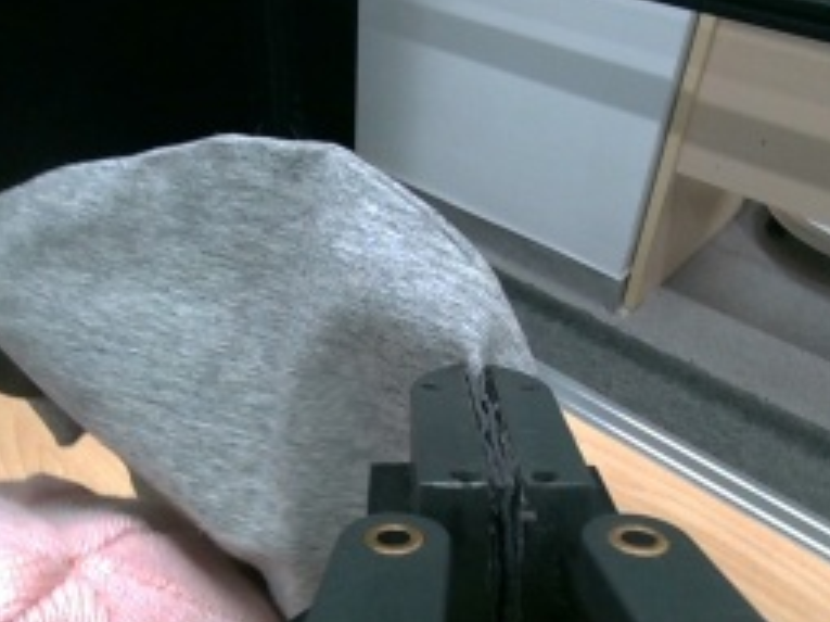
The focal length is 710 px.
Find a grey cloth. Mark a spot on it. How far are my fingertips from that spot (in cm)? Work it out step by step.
Where the fingertips would meet: pixel (471, 422), depth ≈ 11.2 cm
Grey cloth: pixel (216, 284), depth ≈ 13.5 cm
Ahead = object depth - fingertip depth = 13.5 - 11.2 = 2.3 cm
Right of the fingertips ≈ -4.7 cm
Down from the fingertips ≈ -2.5 cm
Total distance = sqrt(ahead^2 + right^2 + down^2) = sqrt(2.3^2 + (-4.7)^2 + (-2.5)^2) = 5.8 cm
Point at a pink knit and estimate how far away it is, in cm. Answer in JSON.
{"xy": [53, 571], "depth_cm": 12.8}
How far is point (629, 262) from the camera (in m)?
1.433
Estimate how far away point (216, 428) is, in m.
0.134
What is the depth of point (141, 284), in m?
0.139
